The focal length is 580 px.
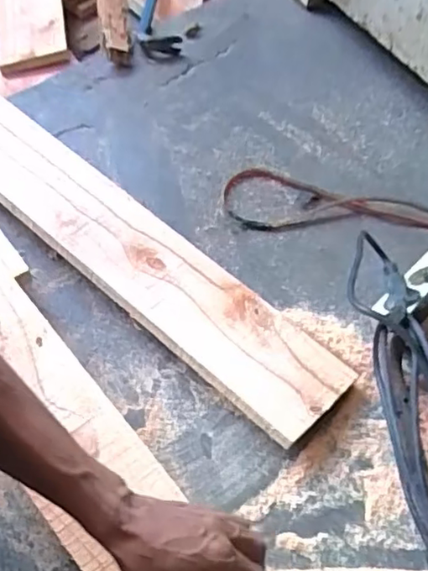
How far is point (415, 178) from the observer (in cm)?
81.2

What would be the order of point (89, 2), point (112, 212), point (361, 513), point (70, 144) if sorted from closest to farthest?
1. point (361, 513)
2. point (112, 212)
3. point (70, 144)
4. point (89, 2)

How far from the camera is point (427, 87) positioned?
2.852ft

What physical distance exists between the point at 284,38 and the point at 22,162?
0.411m

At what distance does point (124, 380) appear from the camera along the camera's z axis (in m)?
0.633

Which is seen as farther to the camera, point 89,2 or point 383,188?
point 89,2

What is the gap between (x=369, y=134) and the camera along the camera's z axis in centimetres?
85.6

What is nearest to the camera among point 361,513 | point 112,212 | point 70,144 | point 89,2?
point 361,513

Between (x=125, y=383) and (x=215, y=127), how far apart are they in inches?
14.64

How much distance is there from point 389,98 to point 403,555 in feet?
1.936

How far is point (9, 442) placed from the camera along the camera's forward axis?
14.71 inches

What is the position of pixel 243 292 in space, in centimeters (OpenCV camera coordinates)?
(2.9, 1.4, 67.8)

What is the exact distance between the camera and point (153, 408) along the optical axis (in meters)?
0.621

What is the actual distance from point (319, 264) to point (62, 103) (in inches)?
15.98

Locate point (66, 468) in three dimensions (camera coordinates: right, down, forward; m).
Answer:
(-0.102, 0.128, 0.381)

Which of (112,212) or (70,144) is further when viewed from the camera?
(70,144)

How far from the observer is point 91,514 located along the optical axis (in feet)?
1.262

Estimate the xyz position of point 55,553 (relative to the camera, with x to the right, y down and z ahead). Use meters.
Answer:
(-0.156, 0.265, 0.524)

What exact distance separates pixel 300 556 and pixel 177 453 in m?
0.158

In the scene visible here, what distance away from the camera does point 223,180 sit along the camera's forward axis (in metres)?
0.788

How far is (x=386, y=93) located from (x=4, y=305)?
0.582 meters

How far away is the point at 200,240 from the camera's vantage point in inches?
29.03
